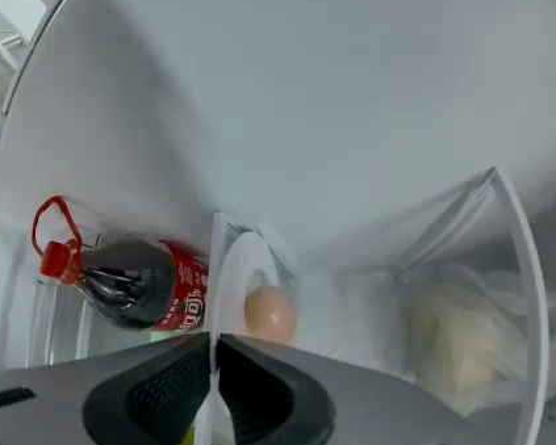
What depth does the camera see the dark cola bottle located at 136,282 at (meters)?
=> Somewhere near 0.135m.
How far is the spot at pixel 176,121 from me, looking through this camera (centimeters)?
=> It's 7.8cm away.
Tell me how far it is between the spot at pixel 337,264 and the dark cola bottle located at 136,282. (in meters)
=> ~0.251m
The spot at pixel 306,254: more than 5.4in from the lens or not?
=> yep
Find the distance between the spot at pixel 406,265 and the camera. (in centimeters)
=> About 30.3cm from the camera.
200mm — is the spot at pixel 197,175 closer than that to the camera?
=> yep
